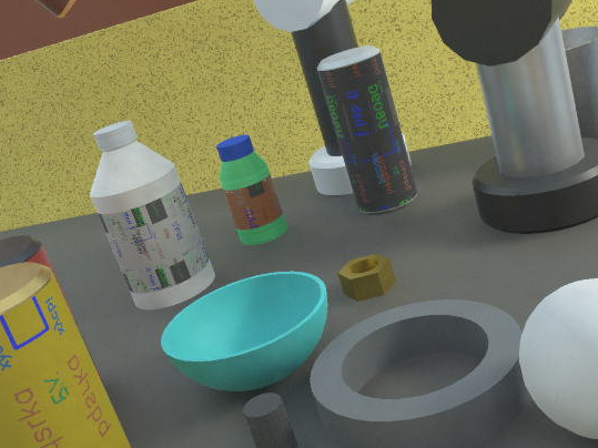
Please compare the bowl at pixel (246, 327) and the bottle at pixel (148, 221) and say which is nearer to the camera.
The bowl.
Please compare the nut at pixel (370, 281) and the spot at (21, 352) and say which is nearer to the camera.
The spot at (21, 352).
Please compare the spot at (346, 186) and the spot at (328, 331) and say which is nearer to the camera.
The spot at (328, 331).
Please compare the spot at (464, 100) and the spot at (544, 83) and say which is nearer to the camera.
The spot at (544, 83).
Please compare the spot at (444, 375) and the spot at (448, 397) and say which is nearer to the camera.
The spot at (448, 397).
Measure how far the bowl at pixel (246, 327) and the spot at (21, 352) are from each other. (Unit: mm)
About 179mm.
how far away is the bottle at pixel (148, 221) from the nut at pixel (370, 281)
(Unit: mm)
About 181mm.
